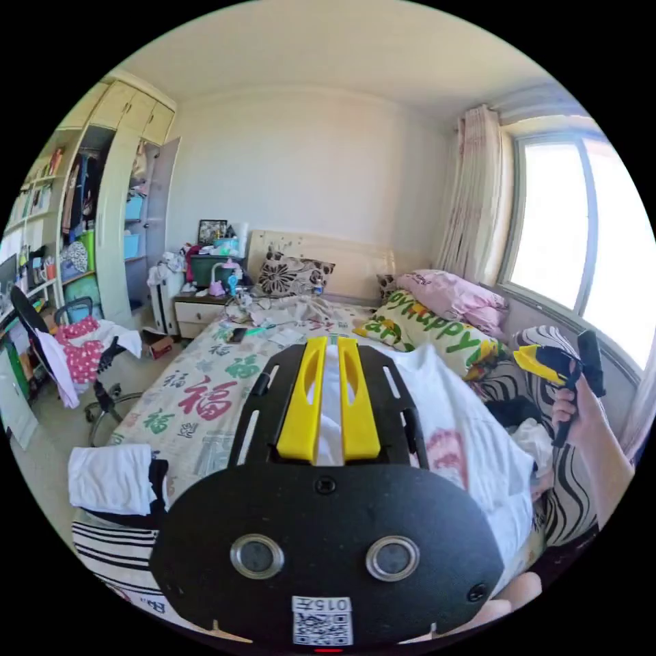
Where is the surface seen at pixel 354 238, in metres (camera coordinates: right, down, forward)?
(0.257, -1.046, 1.918)

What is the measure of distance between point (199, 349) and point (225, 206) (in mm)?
1707

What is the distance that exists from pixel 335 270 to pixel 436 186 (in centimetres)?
164.7

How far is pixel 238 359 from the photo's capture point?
896mm

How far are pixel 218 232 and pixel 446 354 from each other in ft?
7.774

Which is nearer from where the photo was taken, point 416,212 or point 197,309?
point 197,309

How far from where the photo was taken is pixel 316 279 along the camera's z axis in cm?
171.2

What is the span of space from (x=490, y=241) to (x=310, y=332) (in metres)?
1.671

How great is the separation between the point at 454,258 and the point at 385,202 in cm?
95.3

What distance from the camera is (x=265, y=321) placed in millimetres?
1276

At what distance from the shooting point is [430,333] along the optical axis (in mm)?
1136

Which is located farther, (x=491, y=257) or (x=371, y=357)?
(x=491, y=257)

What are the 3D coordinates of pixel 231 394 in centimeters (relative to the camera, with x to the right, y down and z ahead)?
(-39.1, 23.5, 67.8)

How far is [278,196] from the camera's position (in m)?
1.663

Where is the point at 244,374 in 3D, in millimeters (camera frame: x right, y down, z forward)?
(-387, 177, 795)

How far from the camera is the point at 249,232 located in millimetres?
1784

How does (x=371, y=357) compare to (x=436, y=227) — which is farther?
(x=436, y=227)

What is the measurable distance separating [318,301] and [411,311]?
28.83 inches

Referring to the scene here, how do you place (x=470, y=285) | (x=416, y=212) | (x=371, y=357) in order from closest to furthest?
(x=371, y=357) → (x=470, y=285) → (x=416, y=212)

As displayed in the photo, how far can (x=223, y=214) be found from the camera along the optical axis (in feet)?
5.464

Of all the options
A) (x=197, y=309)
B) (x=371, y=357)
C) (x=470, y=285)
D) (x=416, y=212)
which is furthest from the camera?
(x=416, y=212)

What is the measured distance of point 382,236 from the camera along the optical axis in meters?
1.922

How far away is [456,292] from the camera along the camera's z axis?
1.102 meters
